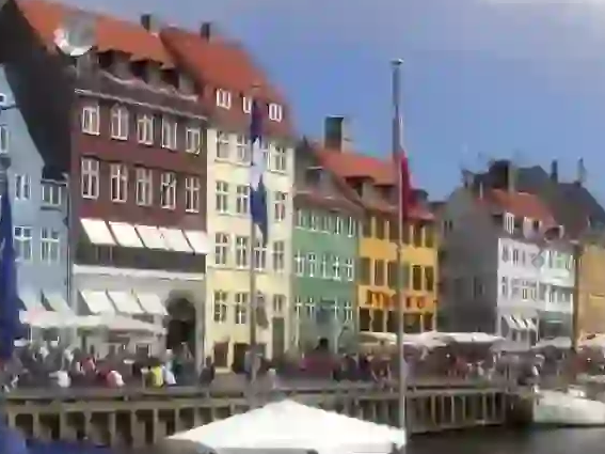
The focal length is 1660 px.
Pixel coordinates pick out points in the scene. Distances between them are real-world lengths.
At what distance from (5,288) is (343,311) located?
30634 millimetres

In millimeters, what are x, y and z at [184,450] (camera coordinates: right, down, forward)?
(-880, 1658, 12397)

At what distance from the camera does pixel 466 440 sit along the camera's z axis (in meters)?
38.1

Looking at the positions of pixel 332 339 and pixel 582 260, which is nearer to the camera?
pixel 332 339

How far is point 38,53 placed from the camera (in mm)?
36842

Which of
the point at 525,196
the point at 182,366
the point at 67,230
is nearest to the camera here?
the point at 182,366

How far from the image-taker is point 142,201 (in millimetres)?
37947

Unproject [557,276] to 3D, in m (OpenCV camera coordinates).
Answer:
(9.58, 1.84, 62.24)

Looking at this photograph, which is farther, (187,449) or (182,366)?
(182,366)

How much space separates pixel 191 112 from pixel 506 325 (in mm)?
20031

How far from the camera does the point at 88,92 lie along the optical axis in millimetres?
36636

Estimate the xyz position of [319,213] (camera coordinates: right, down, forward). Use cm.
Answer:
(46, -37, 4461)

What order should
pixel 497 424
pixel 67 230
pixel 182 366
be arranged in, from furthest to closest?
pixel 497 424 → pixel 67 230 → pixel 182 366

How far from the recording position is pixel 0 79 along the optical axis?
33.9 m

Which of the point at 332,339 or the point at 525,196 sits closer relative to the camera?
the point at 332,339

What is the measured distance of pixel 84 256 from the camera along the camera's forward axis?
35.7 meters

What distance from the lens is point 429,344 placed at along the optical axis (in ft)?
151

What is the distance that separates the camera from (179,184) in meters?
39.4

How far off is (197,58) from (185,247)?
6.04 m

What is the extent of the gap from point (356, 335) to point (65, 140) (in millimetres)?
9881

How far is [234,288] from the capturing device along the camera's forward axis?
39.9 metres

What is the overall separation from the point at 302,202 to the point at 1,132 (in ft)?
37.6

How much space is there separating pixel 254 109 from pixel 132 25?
21.3 meters
